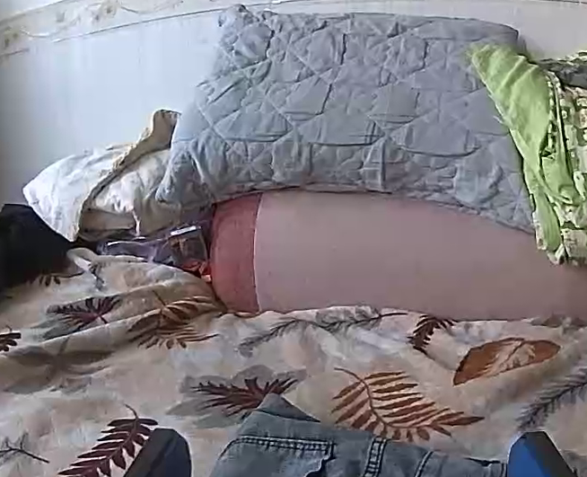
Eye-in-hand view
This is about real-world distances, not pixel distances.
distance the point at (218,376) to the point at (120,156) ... 489mm
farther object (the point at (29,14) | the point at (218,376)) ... the point at (29,14)
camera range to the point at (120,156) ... 965mm
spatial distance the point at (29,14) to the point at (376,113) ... 952mm
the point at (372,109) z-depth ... 806mm
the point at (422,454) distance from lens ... 429mm
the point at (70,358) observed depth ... 702mm
